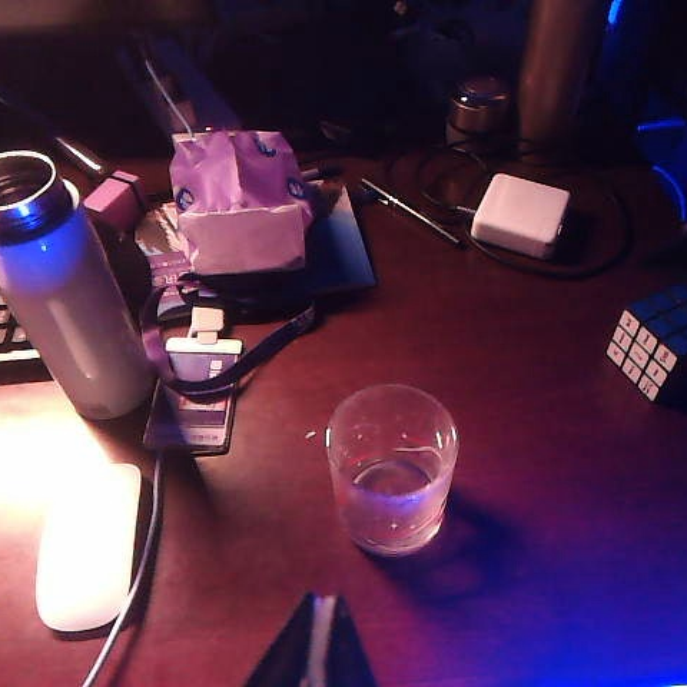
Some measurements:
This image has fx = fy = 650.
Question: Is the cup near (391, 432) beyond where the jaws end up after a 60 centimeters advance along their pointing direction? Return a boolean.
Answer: false

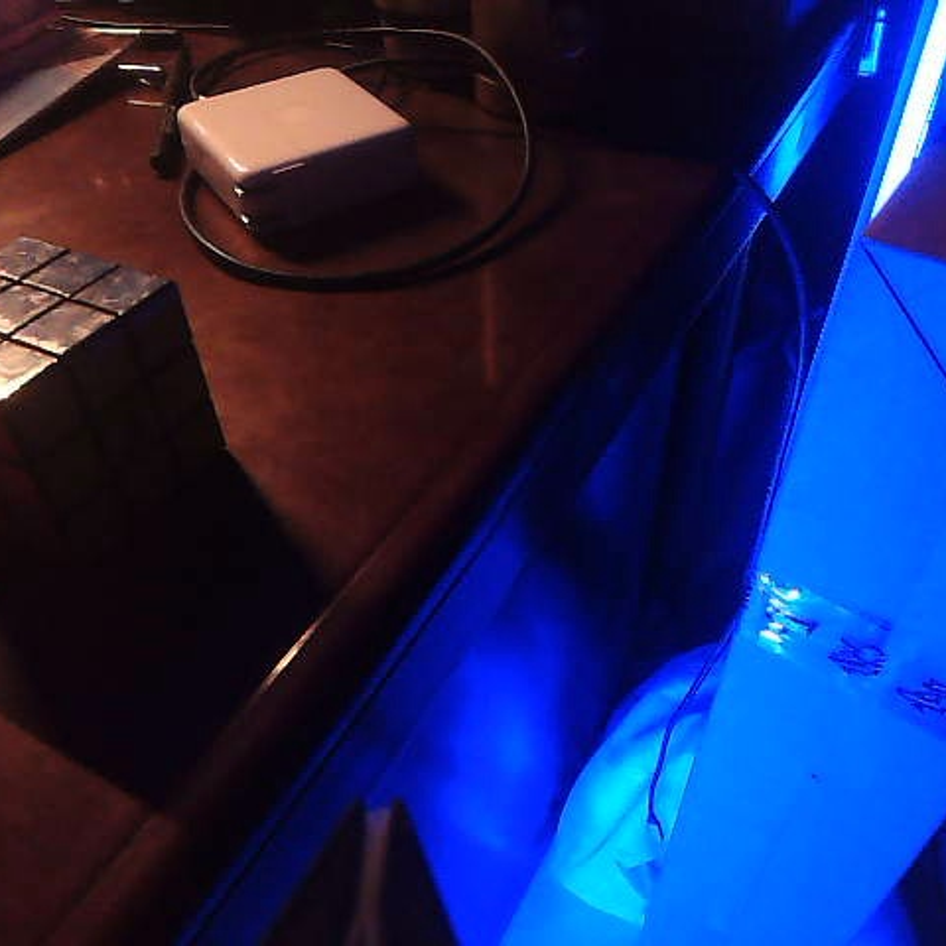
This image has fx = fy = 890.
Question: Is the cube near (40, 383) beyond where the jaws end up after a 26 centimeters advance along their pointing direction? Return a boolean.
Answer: false

